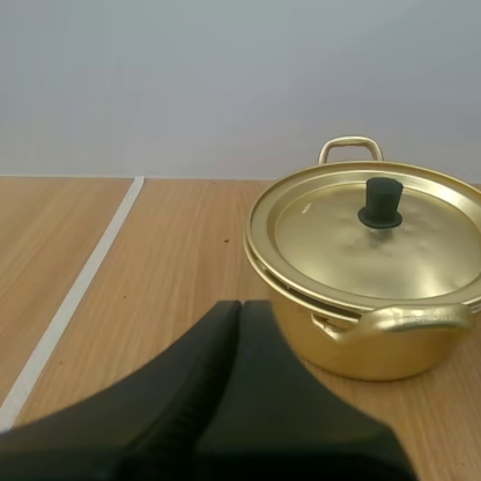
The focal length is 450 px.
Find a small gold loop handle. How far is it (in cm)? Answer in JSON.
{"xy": [456, 316], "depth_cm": 19.9}
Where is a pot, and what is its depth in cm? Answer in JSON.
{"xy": [380, 256], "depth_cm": 25.8}
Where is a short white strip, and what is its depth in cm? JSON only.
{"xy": [16, 399], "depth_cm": 25.5}
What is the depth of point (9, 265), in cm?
35.9
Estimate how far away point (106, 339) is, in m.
0.296
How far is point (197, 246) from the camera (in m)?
0.388
